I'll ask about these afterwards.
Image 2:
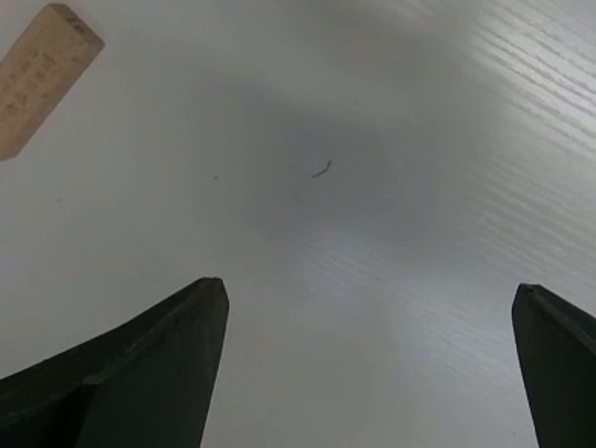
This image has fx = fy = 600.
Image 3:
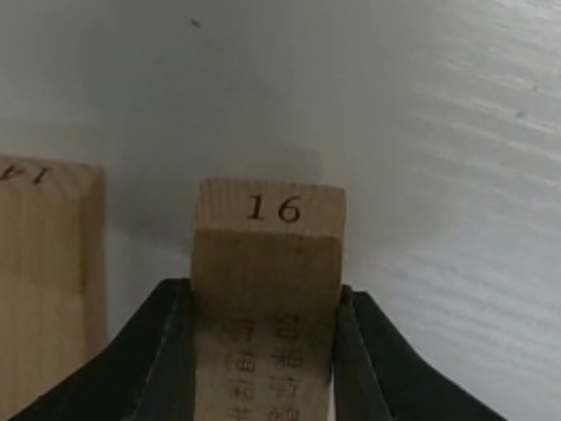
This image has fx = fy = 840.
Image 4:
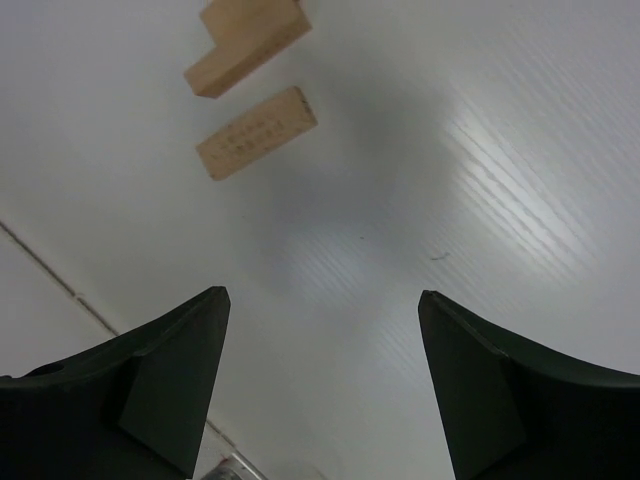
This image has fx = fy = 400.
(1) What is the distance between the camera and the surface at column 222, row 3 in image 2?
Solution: 25.9 centimeters
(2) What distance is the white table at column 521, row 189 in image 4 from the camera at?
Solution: 22.5 centimeters
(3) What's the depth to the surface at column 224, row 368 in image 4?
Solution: 30.8 centimeters
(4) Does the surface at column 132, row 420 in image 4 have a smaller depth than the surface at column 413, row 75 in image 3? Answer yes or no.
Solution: yes
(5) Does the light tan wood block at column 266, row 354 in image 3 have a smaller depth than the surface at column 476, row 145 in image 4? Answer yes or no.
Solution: yes
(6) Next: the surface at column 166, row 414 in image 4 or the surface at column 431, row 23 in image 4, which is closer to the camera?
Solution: the surface at column 166, row 414 in image 4
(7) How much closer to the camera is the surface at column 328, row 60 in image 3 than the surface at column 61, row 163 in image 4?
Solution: 14.6 centimeters
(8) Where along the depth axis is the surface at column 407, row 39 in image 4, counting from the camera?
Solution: 21.6 centimeters
